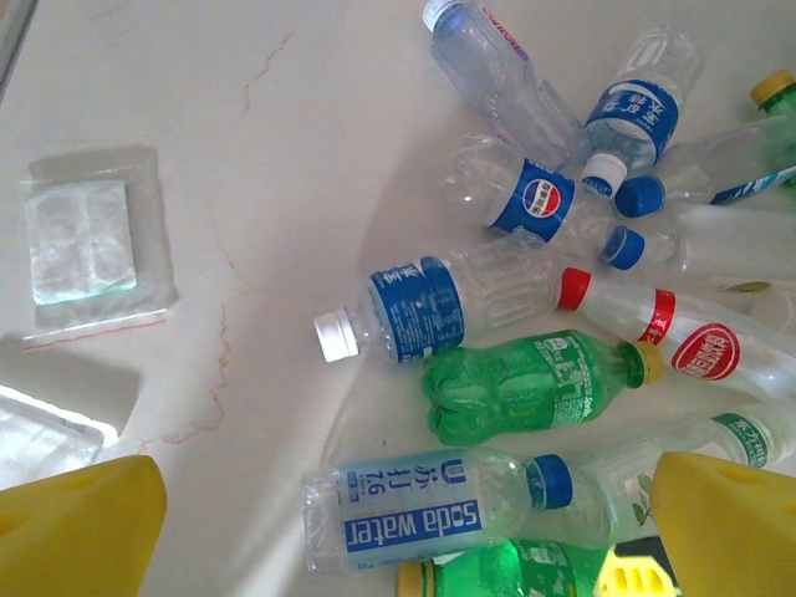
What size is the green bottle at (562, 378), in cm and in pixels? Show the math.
True size: about 15.8 cm
Opposite edges: (431, 402), (662, 361)
Size in the image = sqrt((662 - 431)^2 + (402 - 361)^2) = 235 px
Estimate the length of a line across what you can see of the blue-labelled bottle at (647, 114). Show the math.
True size: about 5.9 cm
Opposite edges: (604, 93), (674, 128)
Size in the image = sqrt((674 - 604)^2 + (128 - 93)^2) = 78 px
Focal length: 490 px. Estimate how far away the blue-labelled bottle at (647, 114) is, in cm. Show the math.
Depth = focal length * true size / size in the image = 490 * 5.9 / 78 = 37.1 cm
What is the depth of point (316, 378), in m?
0.338
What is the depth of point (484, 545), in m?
0.274
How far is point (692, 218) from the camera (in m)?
0.353
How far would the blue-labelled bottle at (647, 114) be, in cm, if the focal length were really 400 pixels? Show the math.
Depth = focal length * true size / size in the image = 400 * 5.9 / 78 = 30.3 cm
